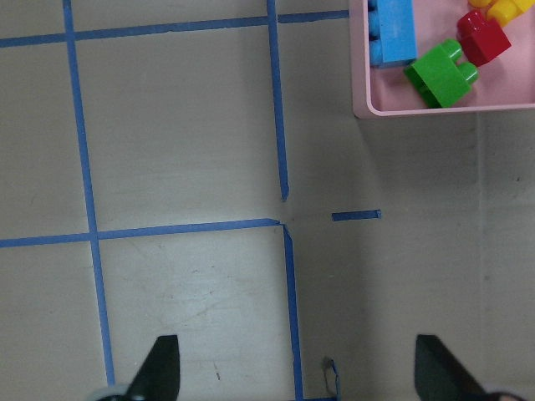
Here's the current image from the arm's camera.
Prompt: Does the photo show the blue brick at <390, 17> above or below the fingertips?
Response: The blue brick at <390, 17> appears above the fingertips in the photo.

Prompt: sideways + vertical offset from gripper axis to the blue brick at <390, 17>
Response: Move the gripper 117 millimetres right and 228 millimetres up.

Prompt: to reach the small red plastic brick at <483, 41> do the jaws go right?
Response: Yes.

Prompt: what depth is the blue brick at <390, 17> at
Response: 421 millimetres, roughly.

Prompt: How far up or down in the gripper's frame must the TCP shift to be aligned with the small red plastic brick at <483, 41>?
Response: You'd move 203 millimetres up.

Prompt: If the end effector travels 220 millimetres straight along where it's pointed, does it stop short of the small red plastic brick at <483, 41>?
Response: Yes.

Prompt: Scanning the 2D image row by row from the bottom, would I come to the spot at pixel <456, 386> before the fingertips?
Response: Yes.

